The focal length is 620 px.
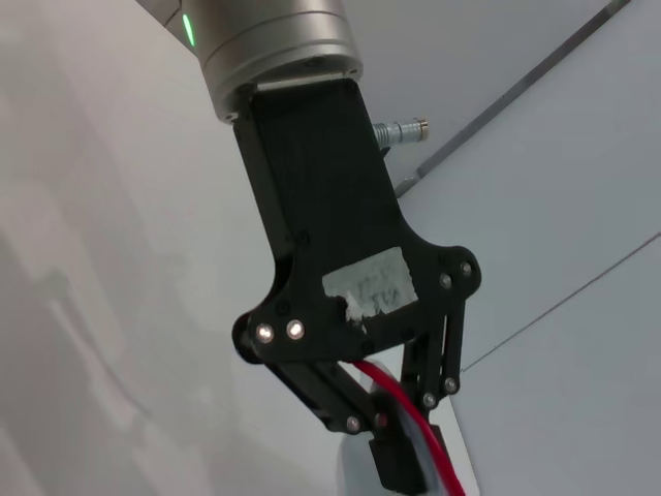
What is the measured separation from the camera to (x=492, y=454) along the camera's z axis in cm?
60.2

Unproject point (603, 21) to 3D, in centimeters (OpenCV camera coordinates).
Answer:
(32.0, -27.5, 76.0)

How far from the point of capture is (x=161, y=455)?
28.4 cm

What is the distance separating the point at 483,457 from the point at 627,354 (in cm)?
16.8

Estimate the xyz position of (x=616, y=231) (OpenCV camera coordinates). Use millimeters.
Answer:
(265, -17, 600)

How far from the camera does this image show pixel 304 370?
16.4 cm

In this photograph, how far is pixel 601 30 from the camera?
75.8 centimetres

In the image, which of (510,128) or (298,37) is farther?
(510,128)

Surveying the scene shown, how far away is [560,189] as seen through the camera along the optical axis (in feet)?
2.25

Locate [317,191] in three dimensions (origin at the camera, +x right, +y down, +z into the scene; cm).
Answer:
(-0.5, -1.6, 17.0)

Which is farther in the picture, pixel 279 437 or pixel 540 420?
pixel 540 420

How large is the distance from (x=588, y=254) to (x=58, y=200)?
19.16 inches

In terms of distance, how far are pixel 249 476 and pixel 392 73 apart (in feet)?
1.92

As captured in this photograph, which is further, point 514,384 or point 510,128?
point 510,128

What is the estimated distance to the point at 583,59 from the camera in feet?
2.50

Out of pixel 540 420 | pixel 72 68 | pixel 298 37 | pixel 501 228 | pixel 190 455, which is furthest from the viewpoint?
pixel 501 228

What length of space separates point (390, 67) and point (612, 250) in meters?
0.35

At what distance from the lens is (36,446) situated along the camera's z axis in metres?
0.24

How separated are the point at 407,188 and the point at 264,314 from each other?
2.636 feet

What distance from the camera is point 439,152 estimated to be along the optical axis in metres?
0.90

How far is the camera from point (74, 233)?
0.32 metres

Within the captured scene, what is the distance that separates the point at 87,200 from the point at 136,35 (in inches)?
8.54

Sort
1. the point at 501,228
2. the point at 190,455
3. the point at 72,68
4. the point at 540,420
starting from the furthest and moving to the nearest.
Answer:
the point at 501,228 > the point at 540,420 > the point at 72,68 > the point at 190,455
